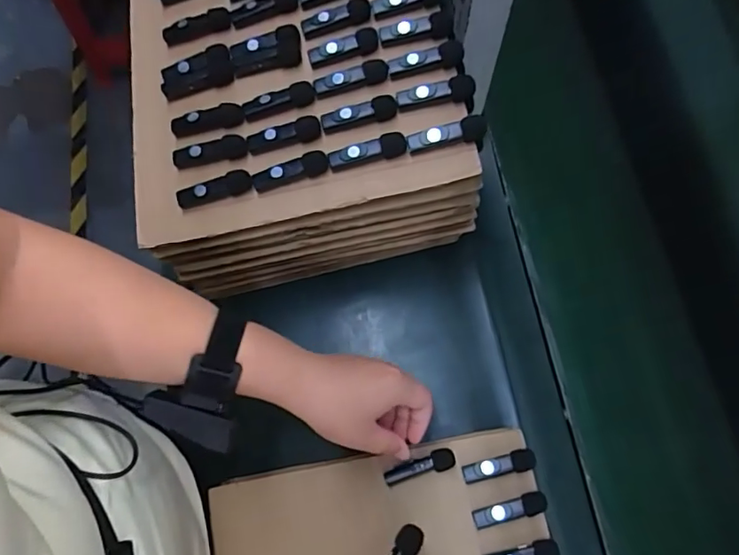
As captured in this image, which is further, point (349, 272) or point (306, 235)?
point (349, 272)

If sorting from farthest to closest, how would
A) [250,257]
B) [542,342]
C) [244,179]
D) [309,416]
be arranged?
1. [542,342]
2. [250,257]
3. [244,179]
4. [309,416]

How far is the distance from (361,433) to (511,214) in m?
0.33

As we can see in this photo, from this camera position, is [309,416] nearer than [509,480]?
Yes

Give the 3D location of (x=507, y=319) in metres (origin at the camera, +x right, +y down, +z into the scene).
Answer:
(0.150, 0.046, 0.570)

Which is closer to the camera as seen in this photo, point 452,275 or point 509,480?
point 509,480

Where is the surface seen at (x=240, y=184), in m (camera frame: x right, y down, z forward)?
(-0.109, -0.078, 0.443)

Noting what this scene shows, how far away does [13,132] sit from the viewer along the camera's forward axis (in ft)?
5.37

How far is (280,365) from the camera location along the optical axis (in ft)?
1.26

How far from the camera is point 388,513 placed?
18.40 inches

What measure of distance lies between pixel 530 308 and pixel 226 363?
340 millimetres

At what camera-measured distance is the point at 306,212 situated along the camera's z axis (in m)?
0.44

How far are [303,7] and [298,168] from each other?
0.17 m

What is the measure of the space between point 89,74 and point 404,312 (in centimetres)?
134.2

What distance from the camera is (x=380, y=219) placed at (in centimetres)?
46.7

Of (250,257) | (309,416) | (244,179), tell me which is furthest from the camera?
(250,257)

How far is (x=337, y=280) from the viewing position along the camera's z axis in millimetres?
605

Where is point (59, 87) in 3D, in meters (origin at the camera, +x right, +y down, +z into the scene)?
(-0.911, -0.559, 1.542)

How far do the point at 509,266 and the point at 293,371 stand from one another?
0.30 m

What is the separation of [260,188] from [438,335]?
0.832 ft

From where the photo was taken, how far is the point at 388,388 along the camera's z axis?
15.81 inches

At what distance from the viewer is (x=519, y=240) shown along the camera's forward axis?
591mm

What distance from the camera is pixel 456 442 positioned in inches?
19.07
